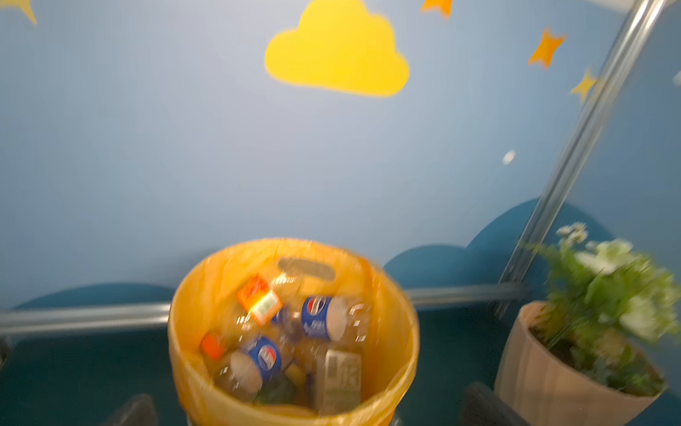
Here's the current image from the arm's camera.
which of the surface at (46,132) and the surface at (558,3) does the camera see from farther away
The surface at (558,3)
How far apart are the surface at (366,355) and the surface at (46,132) in real space, point to point?
52.8 centimeters
The surface at (384,335) is it farther from camera than the surface at (550,326)? Answer yes or no.
No
I need to know which is nearer the camera, the surface at (285,165) or the surface at (366,355).
The surface at (366,355)
Determine whether the surface at (342,340) is located at a distance greater than 22 centimeters from the camera. Answer yes or no.
Yes
